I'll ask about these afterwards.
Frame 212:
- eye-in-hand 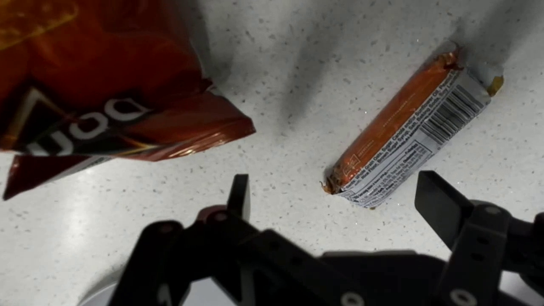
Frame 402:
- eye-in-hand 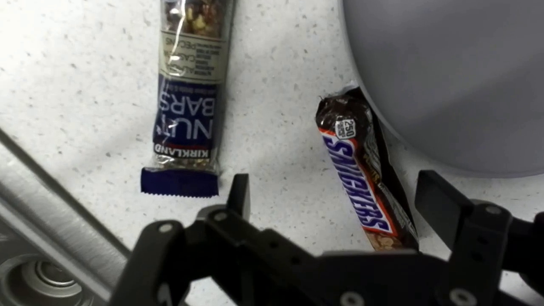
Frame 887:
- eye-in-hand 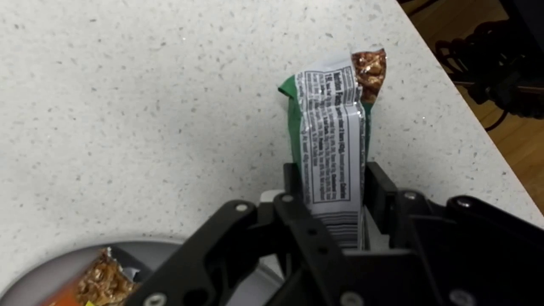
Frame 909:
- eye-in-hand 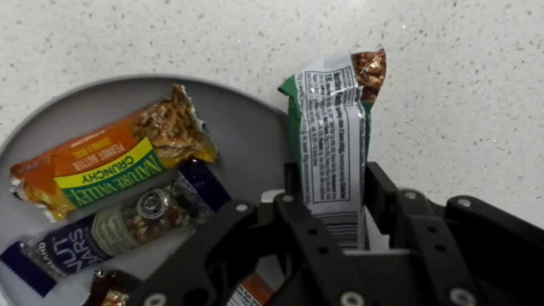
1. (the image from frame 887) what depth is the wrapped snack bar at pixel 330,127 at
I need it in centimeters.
14.6
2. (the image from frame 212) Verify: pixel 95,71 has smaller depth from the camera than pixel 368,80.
yes
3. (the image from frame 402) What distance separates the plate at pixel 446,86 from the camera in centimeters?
19.4
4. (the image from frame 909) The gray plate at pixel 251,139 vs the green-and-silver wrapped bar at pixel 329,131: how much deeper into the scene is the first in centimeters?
6.2
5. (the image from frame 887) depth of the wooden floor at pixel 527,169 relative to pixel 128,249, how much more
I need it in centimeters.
95.7
